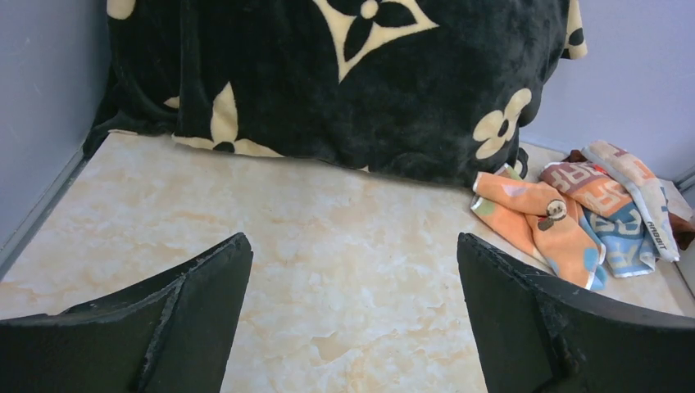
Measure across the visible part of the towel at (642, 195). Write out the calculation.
True span ≈ 20.2 cm
Edge pixels: (601, 140), (674, 238)
Span in pixels = √((674 − 601)² + (238 − 140)²) = 122 px
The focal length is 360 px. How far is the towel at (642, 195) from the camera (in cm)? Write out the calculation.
Distance = focal length × true span / span in pixels = 360 × 20.2 / 122 = 59.6 cm
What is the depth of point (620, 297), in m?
0.538
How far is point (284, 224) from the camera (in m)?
0.456
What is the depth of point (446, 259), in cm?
49.2
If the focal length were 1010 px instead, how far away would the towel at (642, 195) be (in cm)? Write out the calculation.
Distance = focal length × true span / span in pixels = 1010 × 20.2 / 122 = 167.2 cm
